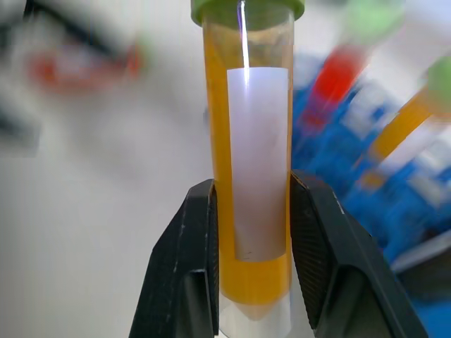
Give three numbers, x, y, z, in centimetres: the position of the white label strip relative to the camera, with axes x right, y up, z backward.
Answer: (1.1, 2.2, -7.8)
